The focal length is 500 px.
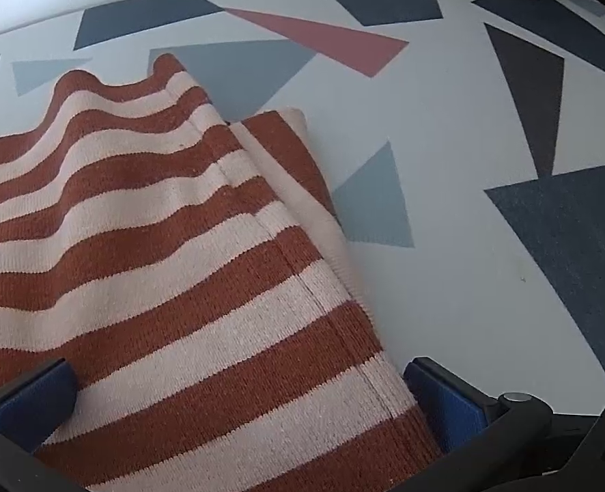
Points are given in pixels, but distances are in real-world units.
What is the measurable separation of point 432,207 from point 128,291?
126 millimetres

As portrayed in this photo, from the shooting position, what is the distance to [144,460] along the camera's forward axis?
126 mm

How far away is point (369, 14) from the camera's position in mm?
325

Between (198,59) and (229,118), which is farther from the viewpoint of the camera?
(198,59)

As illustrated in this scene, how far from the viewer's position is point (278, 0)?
1.123ft

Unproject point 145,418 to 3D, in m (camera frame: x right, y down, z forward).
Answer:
(-0.043, 0.048, 0.133)

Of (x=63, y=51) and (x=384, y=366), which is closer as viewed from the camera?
(x=384, y=366)

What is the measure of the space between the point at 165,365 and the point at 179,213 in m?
0.06

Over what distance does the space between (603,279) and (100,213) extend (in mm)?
198

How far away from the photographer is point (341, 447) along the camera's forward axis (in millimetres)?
113

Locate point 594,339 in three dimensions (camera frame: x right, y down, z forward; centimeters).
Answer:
(11.1, 3.5, 16.9)

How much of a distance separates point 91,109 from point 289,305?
130mm

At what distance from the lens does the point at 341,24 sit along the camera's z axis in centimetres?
31.6

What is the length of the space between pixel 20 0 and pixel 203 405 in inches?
14.59

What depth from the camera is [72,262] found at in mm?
161

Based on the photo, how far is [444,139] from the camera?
0.24 m

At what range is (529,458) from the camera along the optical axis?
80 millimetres

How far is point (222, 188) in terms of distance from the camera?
17.7 centimetres

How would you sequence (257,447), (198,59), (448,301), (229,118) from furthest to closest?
(198,59), (229,118), (448,301), (257,447)

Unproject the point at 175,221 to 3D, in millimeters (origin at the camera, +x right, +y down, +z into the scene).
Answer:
(-43, -9, 172)

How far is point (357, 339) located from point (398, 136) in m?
0.13

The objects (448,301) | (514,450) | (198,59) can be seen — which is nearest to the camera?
(514,450)
